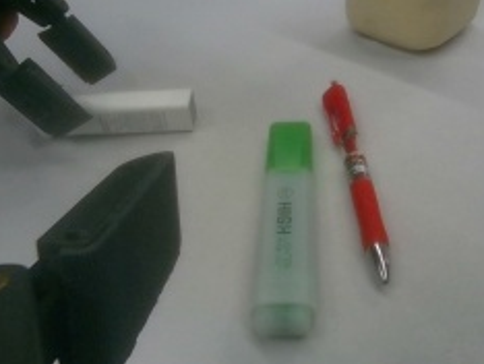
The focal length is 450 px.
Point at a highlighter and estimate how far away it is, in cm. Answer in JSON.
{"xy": [282, 311], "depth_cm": 16.4}
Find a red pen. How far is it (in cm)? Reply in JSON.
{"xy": [344, 131], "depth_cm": 24.9}
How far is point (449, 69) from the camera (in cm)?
31.3
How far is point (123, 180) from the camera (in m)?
0.083
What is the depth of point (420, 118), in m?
0.271
